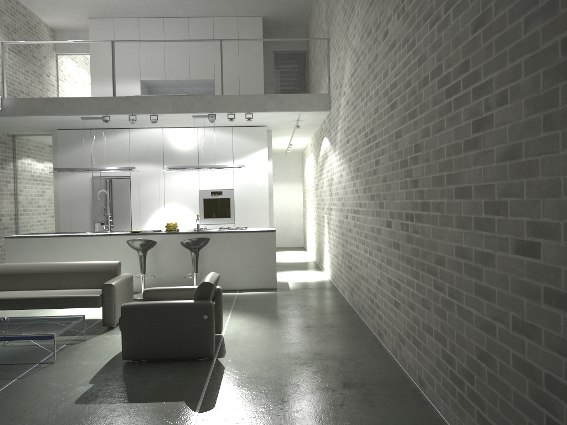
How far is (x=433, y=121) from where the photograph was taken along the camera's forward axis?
3.28 m

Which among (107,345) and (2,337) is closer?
(2,337)

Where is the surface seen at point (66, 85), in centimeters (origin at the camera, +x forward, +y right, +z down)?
(1275, -564, -330)

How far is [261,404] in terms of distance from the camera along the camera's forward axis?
11.4ft

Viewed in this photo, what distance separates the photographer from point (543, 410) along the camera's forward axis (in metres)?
2.03

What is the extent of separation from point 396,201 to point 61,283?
442 cm

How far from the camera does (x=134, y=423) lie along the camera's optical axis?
3.22 metres

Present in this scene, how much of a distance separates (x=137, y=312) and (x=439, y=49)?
328 centimetres

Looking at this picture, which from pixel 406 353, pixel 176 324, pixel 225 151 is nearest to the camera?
pixel 406 353

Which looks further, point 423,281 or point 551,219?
point 423,281

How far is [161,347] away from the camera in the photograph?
175 inches

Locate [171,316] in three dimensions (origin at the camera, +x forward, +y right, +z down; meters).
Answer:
(4.44, -1.01, 0.94)

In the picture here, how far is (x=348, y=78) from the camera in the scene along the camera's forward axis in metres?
6.59

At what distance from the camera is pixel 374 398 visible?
3.54 m

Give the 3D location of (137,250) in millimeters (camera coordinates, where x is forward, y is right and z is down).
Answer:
(7535, -2239, 591)

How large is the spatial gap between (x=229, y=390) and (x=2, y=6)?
33.0 ft

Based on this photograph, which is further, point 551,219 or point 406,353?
point 406,353

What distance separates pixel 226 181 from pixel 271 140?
144 centimetres

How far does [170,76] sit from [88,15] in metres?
2.36

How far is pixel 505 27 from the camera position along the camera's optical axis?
2.27 m

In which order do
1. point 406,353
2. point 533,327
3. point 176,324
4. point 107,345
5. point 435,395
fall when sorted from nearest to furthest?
point 533,327, point 435,395, point 406,353, point 176,324, point 107,345

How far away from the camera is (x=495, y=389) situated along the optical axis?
2.46m

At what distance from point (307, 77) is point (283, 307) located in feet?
26.1
